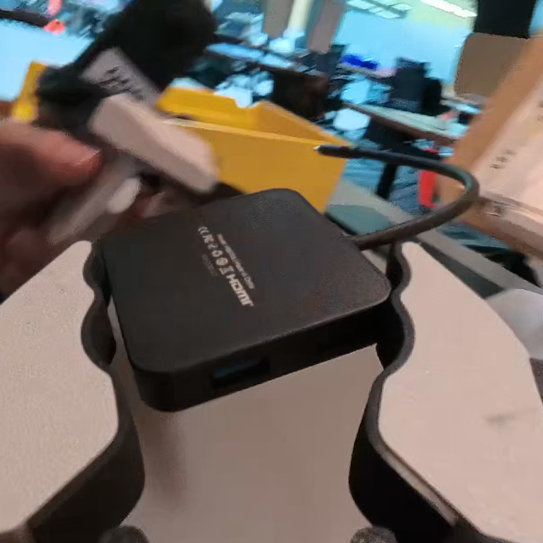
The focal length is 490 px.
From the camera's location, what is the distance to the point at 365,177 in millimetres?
4523

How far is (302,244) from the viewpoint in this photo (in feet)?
0.401

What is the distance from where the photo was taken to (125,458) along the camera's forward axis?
70 millimetres

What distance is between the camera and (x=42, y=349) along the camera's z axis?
86 millimetres

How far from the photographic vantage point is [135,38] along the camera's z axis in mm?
248

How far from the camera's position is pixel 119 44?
0.810ft

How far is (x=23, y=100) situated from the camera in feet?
1.551

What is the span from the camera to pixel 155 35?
25.2cm

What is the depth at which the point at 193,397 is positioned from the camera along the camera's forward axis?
0.098 meters
